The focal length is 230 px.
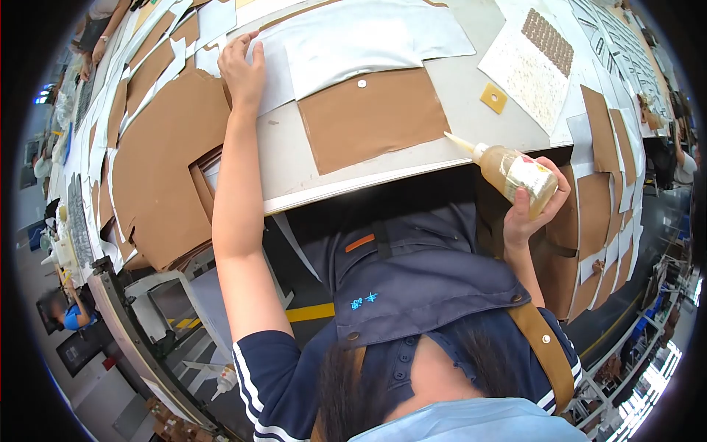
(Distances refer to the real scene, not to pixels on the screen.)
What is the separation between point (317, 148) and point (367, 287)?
0.209m

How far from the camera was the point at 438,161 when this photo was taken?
310mm

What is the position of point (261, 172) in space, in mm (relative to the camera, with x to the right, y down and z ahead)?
(-161, -73, 321)

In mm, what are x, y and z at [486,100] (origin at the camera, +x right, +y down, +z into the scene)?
(195, -191, 288)

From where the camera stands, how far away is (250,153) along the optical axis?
0.935 feet

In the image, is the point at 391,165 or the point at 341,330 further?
the point at 391,165

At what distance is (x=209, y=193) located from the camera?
1.016 ft

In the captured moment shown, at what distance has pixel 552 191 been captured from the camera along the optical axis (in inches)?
7.43

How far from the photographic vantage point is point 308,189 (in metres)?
0.322

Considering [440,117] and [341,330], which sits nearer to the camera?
[341,330]

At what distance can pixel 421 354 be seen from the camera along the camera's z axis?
0.212 meters

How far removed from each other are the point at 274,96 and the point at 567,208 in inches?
25.10

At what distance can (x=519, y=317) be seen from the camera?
0.200 m

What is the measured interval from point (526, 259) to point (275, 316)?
0.383 metres

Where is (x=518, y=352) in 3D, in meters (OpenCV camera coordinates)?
(0.157, 0.136, 0.161)

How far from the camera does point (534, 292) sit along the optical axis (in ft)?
1.029

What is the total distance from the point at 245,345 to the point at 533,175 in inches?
14.95

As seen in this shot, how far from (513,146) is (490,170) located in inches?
4.84

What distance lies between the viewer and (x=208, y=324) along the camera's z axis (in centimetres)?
50.5

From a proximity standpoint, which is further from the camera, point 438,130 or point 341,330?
point 438,130

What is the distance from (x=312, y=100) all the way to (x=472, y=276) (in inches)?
13.36
